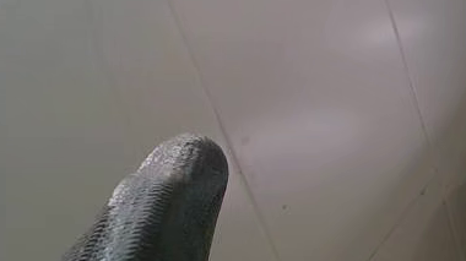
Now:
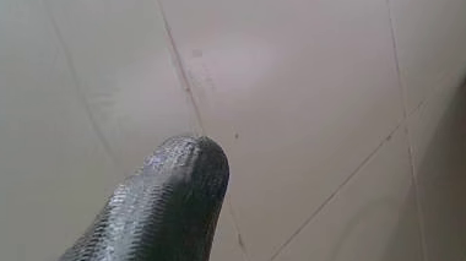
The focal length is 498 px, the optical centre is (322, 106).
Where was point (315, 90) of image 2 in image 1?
[348, 153]
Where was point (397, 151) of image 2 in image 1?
[432, 203]
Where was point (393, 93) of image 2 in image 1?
[421, 148]
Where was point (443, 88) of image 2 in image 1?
out of view
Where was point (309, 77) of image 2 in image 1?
[341, 142]
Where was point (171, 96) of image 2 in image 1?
hidden
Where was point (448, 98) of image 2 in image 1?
out of view
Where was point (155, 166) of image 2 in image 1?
on the gripper
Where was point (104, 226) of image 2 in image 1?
on the gripper
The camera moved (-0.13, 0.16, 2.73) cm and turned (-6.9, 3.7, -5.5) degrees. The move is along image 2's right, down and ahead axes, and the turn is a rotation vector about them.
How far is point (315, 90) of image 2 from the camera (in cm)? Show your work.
Same point in image 1: (348, 153)
Lens distortion: small
Corrected for the turn = (348, 153) rotated by (6.9, -3.7, 5.5) degrees = (314, 94)
Shift in y = 94 - 90 = 4 px, too small to triangulate
Estimated depth ≈ 32.2 cm
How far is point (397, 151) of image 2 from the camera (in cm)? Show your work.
Same point in image 1: (432, 203)
Lens distortion: small
Corrected for the turn = (432, 203) rotated by (6.9, -3.7, 5.5) degrees = (391, 149)
Shift in x = 391 - 397 = -6 px, too small to triangulate
Estimated depth ≈ 42.9 cm
